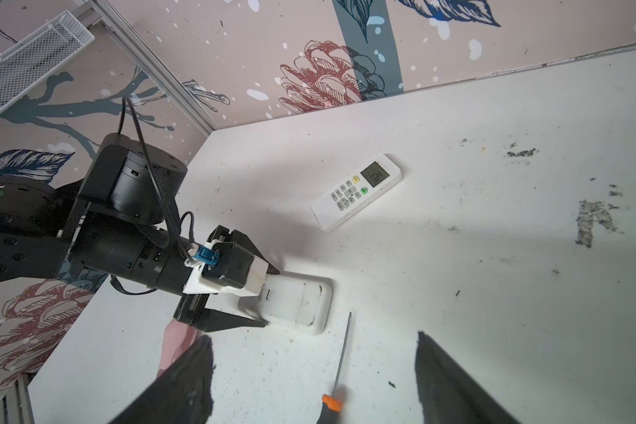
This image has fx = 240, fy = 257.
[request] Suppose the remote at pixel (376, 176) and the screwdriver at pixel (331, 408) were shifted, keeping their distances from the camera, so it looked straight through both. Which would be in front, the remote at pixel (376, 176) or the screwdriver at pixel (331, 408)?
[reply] the screwdriver
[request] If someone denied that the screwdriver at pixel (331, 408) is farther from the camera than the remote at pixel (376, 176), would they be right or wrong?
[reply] right
